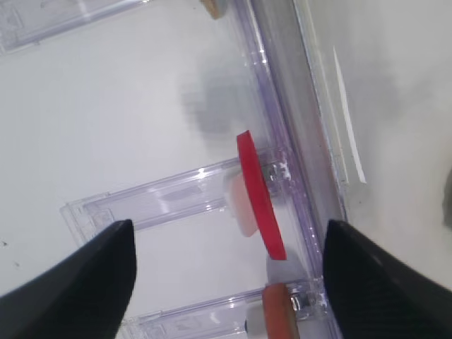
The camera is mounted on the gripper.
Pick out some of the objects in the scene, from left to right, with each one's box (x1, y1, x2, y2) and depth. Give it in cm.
1. clear plastic organizer: [0, 0, 149, 52], 23.1 cm
2. clear plastic organizer: [62, 0, 338, 339], 28.1 cm
3. red plastic strip: [237, 131, 287, 260], 17.5 cm
4. brown cylindrical object: [263, 283, 299, 339], 21.7 cm

